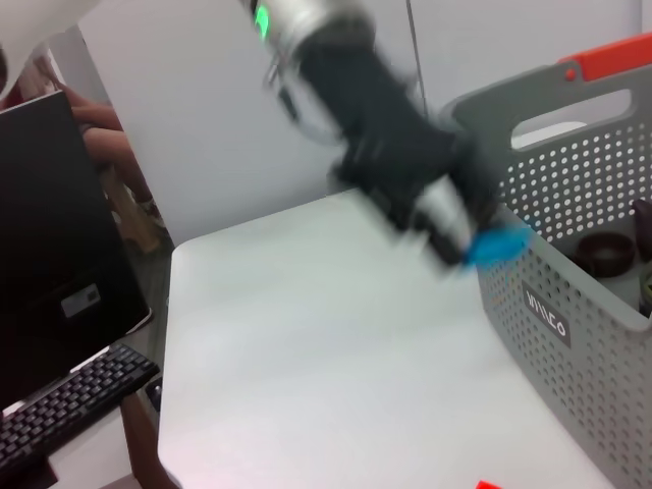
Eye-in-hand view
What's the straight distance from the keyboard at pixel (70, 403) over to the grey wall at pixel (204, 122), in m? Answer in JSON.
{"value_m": 0.456}
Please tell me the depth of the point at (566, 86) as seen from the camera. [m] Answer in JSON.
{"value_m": 0.512}
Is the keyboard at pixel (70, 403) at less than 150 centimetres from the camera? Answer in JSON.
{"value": true}
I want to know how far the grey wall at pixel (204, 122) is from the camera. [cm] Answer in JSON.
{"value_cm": 80.4}
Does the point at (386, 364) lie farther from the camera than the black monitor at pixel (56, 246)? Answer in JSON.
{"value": false}
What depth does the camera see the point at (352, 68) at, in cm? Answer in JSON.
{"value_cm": 41.8}
